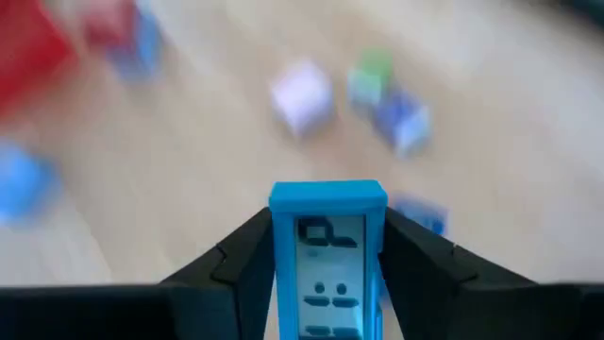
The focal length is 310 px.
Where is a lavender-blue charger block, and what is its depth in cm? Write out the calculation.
Location: (401, 116)
Edges: (382, 101), (424, 143)
Span in pixels = √((424 − 382)² + (143 − 101)²) = 59 px
Physical span ≈ 4.5 cm
Depth = focal length × physical span / span in pixels = 310 × 4.5 / 59 = 23.6 cm
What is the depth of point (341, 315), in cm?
10.1
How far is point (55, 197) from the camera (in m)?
0.304
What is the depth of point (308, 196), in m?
0.092
